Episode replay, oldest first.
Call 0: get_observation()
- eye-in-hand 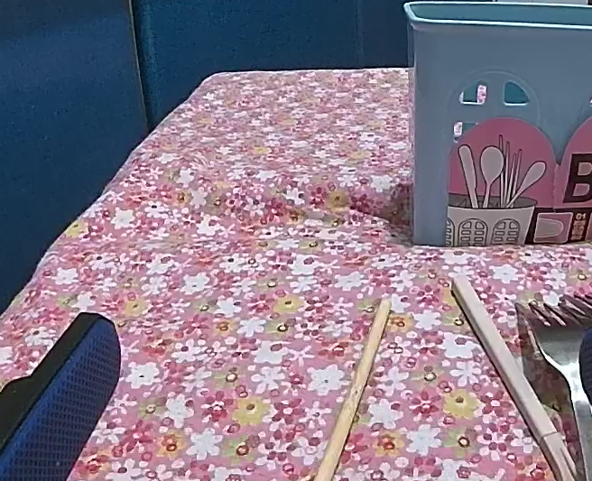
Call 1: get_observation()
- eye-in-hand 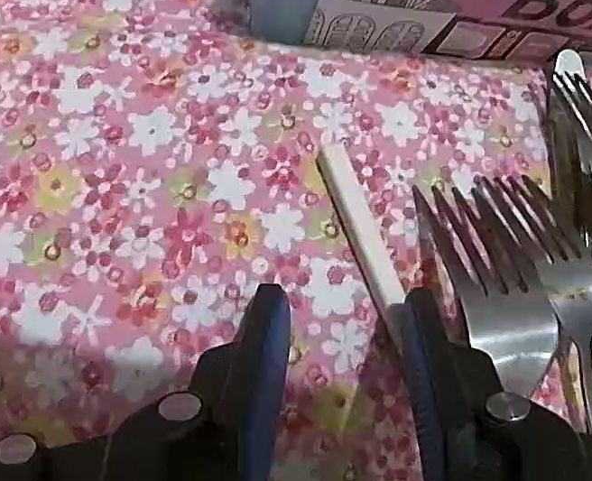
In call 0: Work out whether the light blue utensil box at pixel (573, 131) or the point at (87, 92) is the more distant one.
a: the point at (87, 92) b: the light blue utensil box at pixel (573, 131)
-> a
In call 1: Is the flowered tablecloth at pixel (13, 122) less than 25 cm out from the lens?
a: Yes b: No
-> a
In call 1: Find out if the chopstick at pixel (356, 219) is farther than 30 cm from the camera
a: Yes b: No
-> b
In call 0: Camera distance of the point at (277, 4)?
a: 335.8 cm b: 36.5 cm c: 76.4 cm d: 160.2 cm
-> c
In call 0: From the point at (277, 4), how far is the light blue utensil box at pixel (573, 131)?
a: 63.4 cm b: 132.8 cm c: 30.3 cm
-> a
